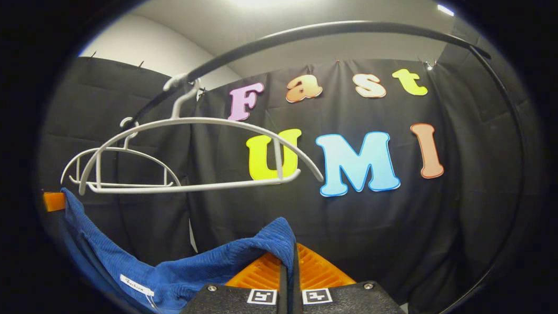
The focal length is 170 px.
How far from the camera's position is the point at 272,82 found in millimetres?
1051

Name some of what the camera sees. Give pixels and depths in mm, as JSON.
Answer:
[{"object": "garment", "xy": [188, 276], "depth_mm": 111}]

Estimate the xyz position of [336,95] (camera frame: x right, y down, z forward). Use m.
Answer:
(0.310, -0.388, 0.838)

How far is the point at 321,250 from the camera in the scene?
0.614 metres

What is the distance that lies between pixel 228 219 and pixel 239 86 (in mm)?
1033

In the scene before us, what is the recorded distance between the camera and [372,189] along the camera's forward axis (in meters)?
0.614

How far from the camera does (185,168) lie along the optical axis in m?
1.035

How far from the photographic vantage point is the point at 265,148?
2.983 feet

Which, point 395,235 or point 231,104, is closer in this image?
point 395,235

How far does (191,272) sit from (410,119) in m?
0.962

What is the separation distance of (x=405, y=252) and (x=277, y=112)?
1.069 meters

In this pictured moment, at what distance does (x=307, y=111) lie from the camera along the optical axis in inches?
34.22

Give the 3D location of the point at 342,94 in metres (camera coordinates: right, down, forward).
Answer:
(0.343, -0.398, 0.825)

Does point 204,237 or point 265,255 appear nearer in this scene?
point 265,255

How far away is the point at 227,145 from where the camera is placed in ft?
3.307

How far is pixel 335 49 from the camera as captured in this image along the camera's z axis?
6.657 ft

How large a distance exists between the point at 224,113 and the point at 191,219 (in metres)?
0.844

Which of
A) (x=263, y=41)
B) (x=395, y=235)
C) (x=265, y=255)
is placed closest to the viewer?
(x=265, y=255)
